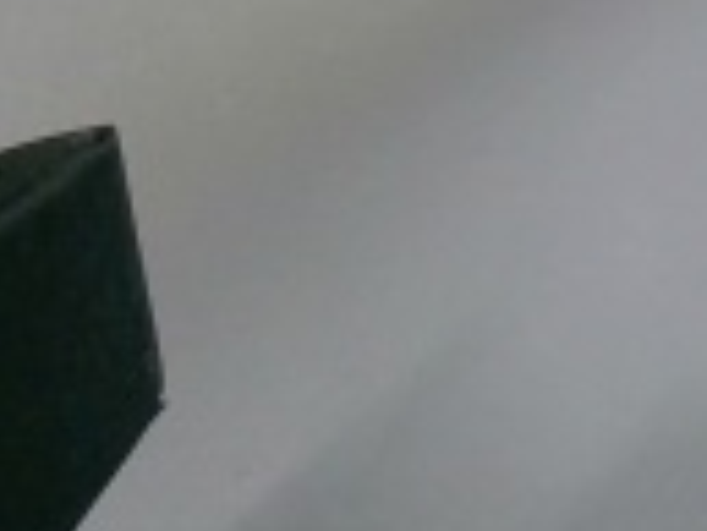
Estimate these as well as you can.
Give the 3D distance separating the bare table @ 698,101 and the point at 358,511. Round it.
7 centimetres.
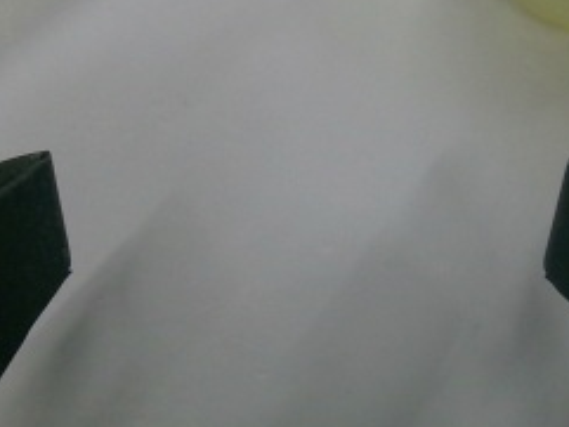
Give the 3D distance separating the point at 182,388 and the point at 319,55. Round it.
9 centimetres.
